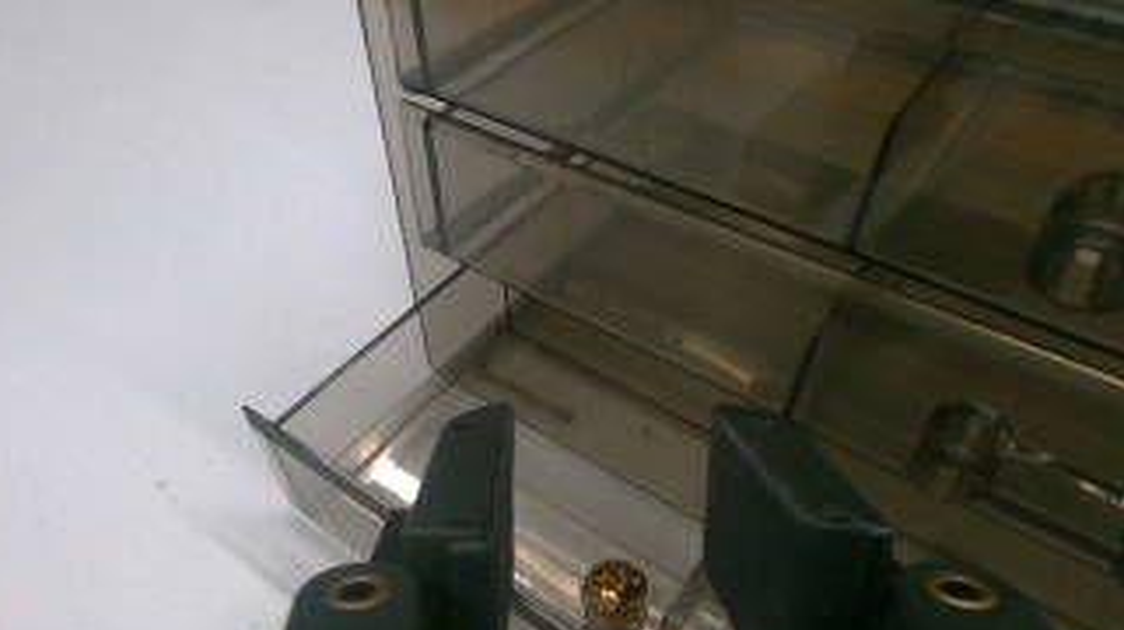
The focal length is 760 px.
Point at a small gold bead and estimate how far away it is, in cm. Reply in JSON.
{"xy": [614, 593], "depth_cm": 13.1}
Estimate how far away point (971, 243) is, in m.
0.09
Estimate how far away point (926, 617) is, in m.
0.06
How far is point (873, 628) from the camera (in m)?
0.06
